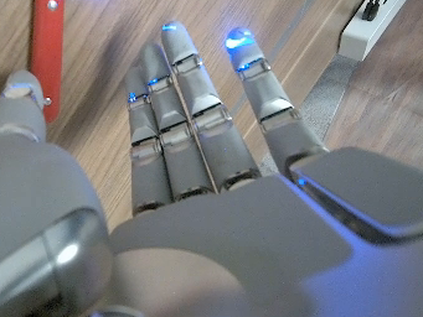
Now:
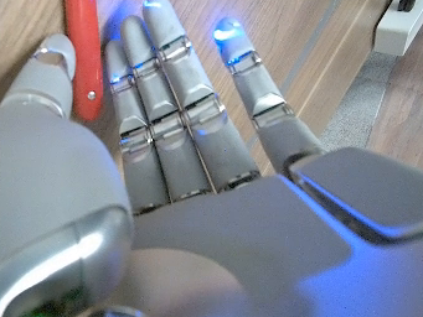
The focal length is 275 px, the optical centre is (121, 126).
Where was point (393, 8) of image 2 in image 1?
[358, 16]
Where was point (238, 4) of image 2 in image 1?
[210, 13]
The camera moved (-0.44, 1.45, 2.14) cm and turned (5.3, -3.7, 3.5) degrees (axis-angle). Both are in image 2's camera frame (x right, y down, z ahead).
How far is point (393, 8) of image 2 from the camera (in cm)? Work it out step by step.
In image 1: (358, 16)
Lens distortion: small, but non-square pixels can throw off triangulation
Estimated depth ≈ 40.9 cm
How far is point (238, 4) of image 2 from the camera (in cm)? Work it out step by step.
In image 1: (210, 13)
Lens distortion: small, but non-square pixels can throw off triangulation
Estimated depth ≈ 20.1 cm
